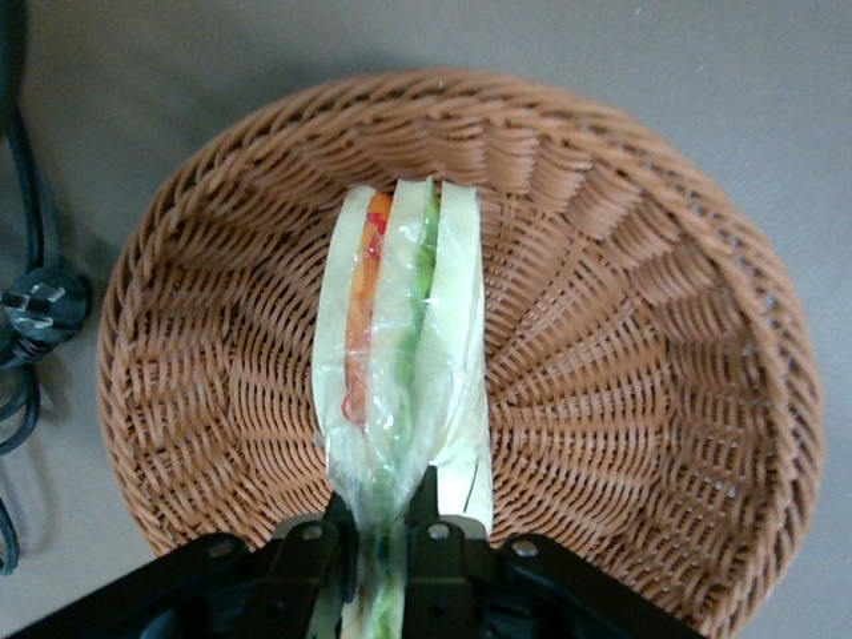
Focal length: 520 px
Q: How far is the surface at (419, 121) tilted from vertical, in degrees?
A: 30
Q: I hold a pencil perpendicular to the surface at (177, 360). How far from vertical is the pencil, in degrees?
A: 60
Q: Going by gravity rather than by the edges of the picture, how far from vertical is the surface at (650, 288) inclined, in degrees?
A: 32
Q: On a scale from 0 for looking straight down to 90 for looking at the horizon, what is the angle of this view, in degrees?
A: 19
